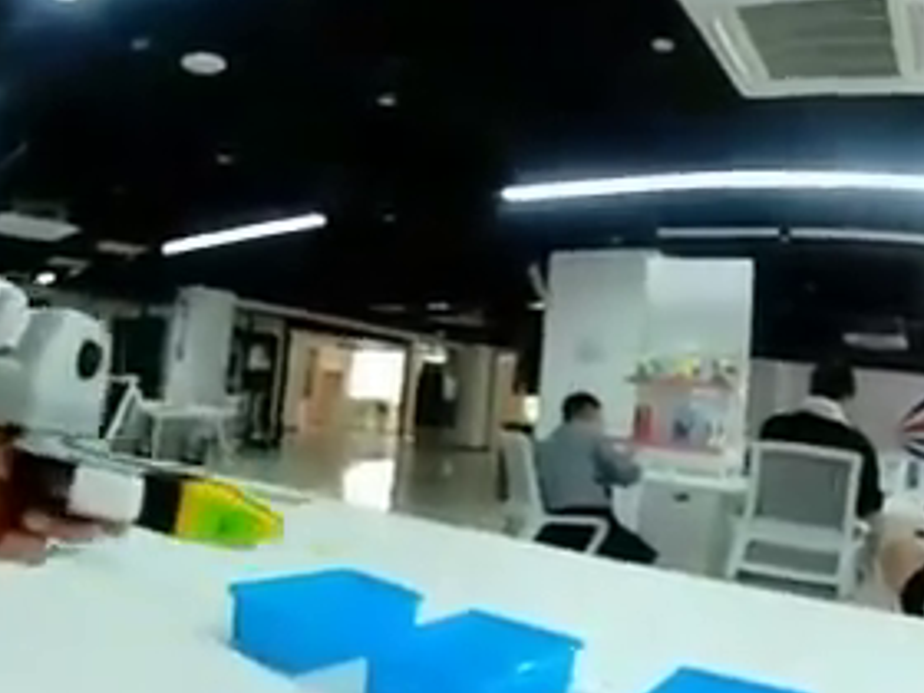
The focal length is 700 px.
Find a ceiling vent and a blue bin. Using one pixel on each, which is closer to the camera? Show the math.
Ceiling vent: at (813, 28), depth ~ 175.4 cm
Blue bin: at (321, 618), depth ~ 61.6 cm
Depths: 61.6 < 175.4
Closer to the camera: blue bin
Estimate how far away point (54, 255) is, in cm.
510.7
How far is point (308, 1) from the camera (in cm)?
254.8
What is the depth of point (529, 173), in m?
4.08
